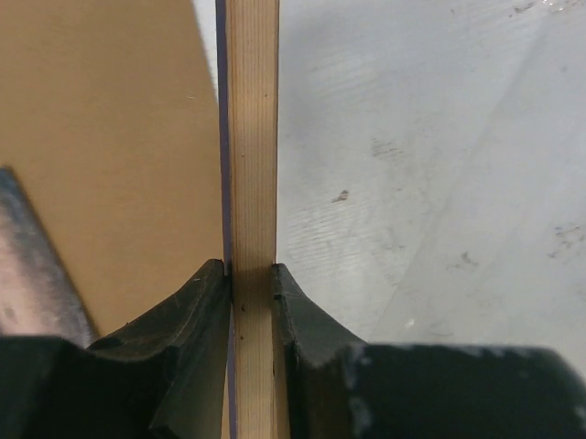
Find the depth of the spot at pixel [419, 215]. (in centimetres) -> Approx. 26.3cm.
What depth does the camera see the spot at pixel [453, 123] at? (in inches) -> Approx. 9.6in.
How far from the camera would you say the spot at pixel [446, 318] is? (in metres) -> Approx. 0.289m.
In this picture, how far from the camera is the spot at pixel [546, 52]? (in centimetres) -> Approx. 23.3cm.
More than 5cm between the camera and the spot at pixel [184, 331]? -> Yes.
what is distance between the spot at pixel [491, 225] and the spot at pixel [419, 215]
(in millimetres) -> Approx. 47mm.
